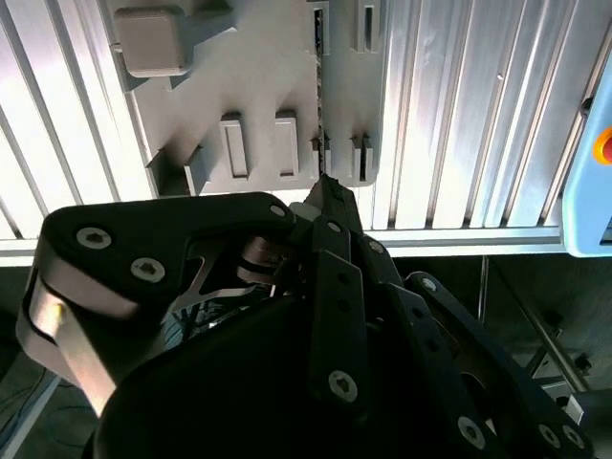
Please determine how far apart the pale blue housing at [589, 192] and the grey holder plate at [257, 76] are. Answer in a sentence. The direct distance between the pale blue housing at [589, 192] and the grey holder plate at [257, 76] works out to 0.310 m.
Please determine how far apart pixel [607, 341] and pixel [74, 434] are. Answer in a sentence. The direct distance between pixel [607, 341] and pixel [74, 434] works out to 2.562 m.
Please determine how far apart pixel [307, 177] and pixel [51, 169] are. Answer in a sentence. The direct distance between pixel [307, 177] and pixel [51, 169] works out to 0.248 m.
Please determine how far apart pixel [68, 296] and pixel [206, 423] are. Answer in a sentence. The direct distance between pixel [68, 296] and pixel [206, 423] works out to 0.039 m.
